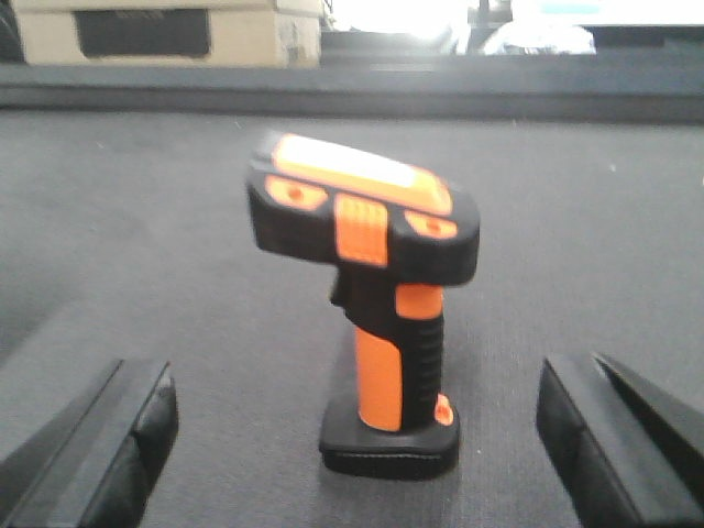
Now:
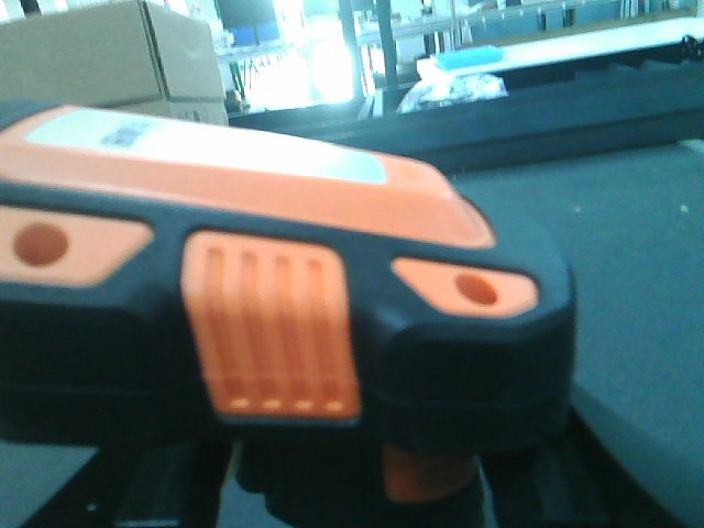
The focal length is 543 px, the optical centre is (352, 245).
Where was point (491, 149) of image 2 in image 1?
[553, 102]
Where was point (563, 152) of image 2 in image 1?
[620, 116]
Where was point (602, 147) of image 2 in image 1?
[657, 118]
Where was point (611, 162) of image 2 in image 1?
[660, 132]
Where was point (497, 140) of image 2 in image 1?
[561, 95]
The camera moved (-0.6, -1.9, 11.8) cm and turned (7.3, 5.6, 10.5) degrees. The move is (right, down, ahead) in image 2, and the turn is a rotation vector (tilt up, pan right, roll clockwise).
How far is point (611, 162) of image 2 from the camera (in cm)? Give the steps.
In image 1: (660, 132)
Lens distortion: small
Corrected for the turn = (660, 132) rotated by (-7.3, -5.6, -10.5) degrees = (570, 160)
Shift in x = 570 − 611 = -41 px
Pixels from centre = 570 − 352 = 218 px
Depth = (focal length × move right − pixels from centre × move ahead) / shift = (543 × (-0.6) − 218 × 11.8) / (-41) = (-325.8 − 2572.4) / (-41) = -2898.2 / (-41) = 70.7 cm
